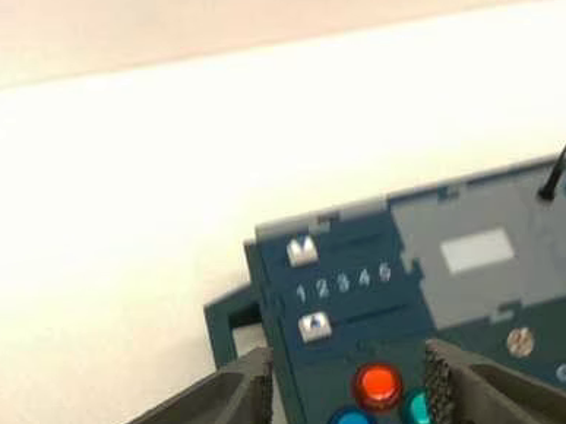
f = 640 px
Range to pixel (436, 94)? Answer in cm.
around 58.5 centimetres

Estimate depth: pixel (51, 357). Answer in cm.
around 48.9 centimetres

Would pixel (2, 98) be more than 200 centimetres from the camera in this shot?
nope

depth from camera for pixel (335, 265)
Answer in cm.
around 41.7 centimetres

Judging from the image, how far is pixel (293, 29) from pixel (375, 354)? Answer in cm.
around 35.8 centimetres

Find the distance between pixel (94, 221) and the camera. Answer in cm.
around 54.3 centimetres

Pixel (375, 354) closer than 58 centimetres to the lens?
yep

